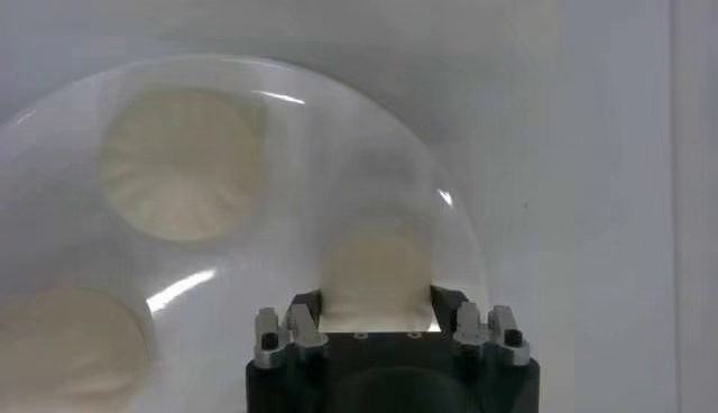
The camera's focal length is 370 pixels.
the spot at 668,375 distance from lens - 0.317 m
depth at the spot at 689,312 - 0.317 m
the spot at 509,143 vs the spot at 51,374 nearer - The spot at 51,374
